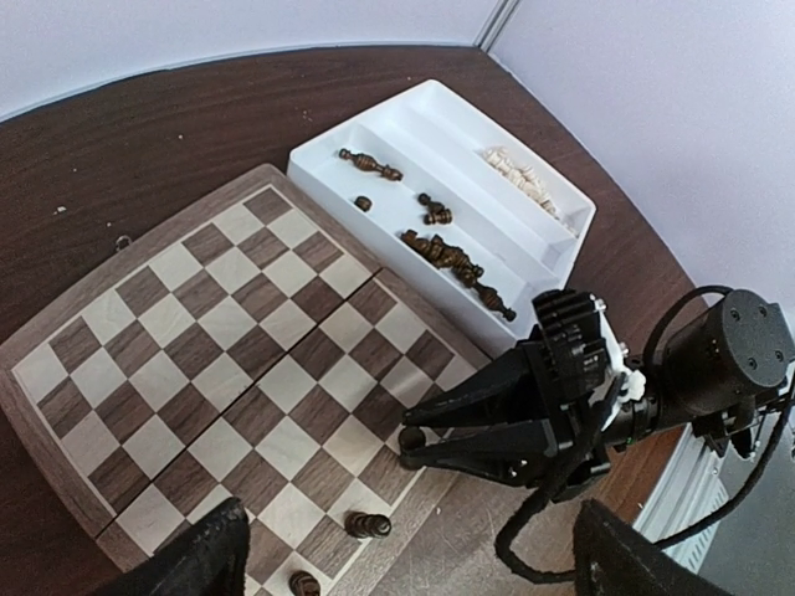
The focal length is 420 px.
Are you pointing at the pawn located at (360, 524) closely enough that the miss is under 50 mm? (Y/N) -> N
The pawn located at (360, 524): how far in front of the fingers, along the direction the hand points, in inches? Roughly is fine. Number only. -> 3
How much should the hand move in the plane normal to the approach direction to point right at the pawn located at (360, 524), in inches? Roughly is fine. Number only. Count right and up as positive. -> [-1, -4]
